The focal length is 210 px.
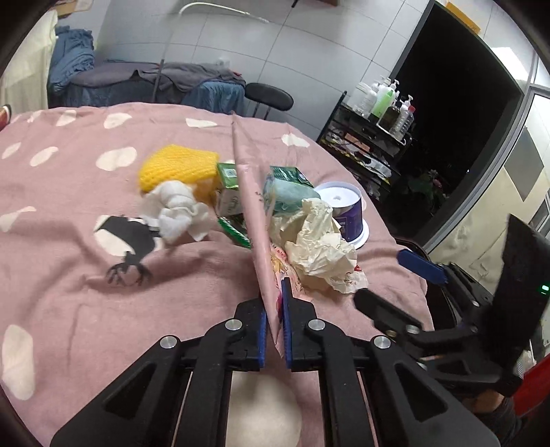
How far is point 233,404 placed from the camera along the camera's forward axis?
97 mm

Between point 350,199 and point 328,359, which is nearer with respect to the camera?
point 328,359

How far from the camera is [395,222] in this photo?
2292 mm

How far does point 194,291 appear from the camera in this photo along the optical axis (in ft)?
0.487

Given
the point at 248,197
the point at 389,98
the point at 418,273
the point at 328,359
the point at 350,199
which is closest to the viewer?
the point at 328,359

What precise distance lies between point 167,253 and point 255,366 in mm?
114

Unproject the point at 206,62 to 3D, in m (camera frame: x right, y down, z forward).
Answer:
(-0.503, -1.219, 1.109)

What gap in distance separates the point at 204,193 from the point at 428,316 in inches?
12.75

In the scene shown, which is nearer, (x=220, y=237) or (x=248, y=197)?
(x=248, y=197)

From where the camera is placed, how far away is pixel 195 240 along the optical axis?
0.592ft

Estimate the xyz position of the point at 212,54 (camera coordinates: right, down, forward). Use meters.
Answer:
(-0.450, -1.252, 1.065)

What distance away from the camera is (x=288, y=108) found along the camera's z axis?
3.649ft

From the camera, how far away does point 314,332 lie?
7.4 centimetres

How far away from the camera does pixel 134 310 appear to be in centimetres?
12.2

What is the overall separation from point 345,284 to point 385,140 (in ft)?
2.686

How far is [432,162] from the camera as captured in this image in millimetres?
2281

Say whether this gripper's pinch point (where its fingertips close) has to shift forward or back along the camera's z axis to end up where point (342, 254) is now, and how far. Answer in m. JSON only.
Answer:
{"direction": "forward", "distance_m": 0.033}

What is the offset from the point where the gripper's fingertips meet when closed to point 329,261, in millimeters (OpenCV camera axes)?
(43, -10, 34)

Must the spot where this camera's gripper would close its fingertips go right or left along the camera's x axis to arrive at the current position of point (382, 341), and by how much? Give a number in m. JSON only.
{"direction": "right", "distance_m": 0.041}

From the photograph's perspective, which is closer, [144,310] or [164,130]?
[144,310]

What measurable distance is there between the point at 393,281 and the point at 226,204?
0.722 feet

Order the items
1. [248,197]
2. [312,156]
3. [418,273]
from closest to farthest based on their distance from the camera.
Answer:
[248,197] < [418,273] < [312,156]

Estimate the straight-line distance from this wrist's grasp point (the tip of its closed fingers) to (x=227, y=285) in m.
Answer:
0.051

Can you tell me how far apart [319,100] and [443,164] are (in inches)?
89.22

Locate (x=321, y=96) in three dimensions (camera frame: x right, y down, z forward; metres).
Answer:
(0.283, -0.842, 1.119)

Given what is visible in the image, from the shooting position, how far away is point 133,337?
0.108m

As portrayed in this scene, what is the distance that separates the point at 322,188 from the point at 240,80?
1150 millimetres
